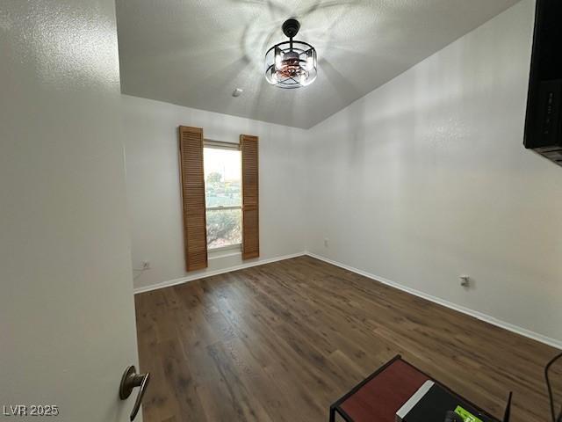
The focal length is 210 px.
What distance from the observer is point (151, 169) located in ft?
9.25

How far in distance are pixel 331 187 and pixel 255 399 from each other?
3.14m

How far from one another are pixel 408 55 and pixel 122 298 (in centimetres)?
334

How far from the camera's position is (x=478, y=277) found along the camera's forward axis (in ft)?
7.19

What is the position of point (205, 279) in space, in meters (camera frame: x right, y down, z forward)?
(-1.17, 1.06, 3.25)

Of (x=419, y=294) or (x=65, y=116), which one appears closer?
(x=65, y=116)

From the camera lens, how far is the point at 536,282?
187cm

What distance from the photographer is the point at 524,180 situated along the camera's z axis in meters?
1.90

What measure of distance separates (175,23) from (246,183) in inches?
84.6

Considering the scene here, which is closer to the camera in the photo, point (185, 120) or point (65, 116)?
point (65, 116)

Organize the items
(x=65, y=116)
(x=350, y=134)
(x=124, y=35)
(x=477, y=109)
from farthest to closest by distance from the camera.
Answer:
(x=350, y=134) > (x=477, y=109) > (x=124, y=35) > (x=65, y=116)

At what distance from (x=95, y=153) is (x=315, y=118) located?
3825mm

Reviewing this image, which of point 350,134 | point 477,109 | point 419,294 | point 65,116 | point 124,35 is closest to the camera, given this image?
point 65,116

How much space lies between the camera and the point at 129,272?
0.61 m

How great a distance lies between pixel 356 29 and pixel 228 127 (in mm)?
2111

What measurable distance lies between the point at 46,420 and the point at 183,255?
10.1 feet

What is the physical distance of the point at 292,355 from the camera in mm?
1732

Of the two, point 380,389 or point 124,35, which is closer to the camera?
point 380,389

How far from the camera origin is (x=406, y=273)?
9.15 feet

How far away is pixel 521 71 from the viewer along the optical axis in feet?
6.11

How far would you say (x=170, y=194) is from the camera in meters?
2.97

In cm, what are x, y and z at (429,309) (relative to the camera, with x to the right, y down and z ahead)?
(170, 112, 237)

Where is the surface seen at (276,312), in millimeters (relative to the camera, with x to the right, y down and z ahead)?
(-54, 1140, 2336)
